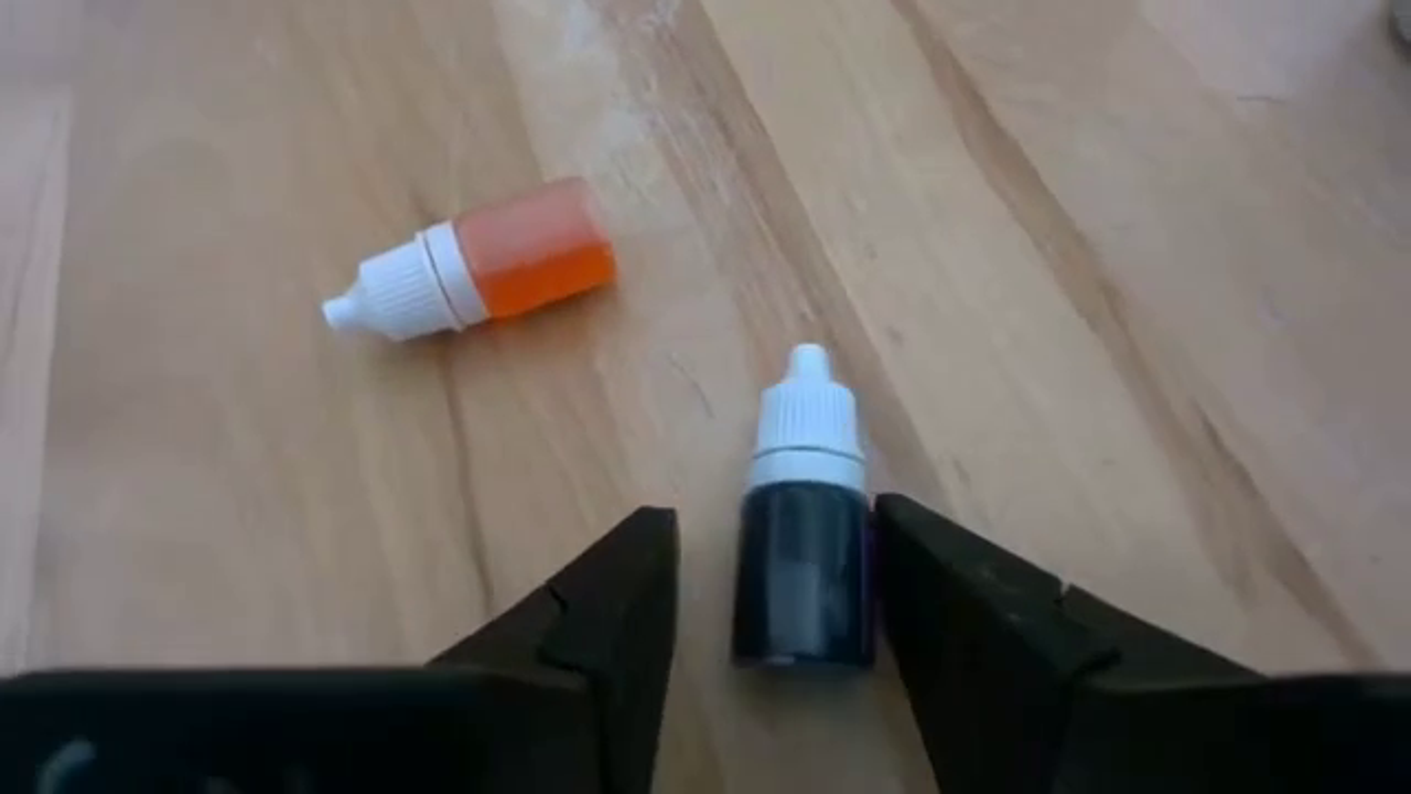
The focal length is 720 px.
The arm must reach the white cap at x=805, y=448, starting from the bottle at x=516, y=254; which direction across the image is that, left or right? Right.
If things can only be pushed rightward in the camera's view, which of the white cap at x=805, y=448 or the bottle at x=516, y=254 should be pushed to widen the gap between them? The white cap.
